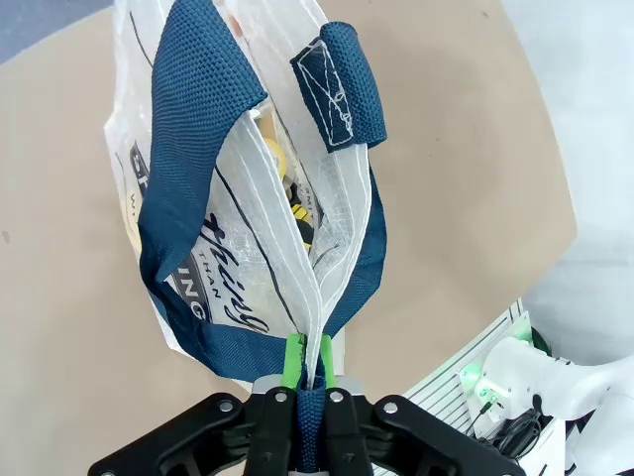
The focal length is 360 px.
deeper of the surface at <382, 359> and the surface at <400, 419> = surface at <382, 359>
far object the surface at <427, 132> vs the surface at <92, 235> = surface at <427, 132>
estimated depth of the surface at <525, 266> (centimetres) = 52.2
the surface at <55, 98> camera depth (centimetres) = 28.2
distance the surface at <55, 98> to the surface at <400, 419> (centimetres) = 40.5
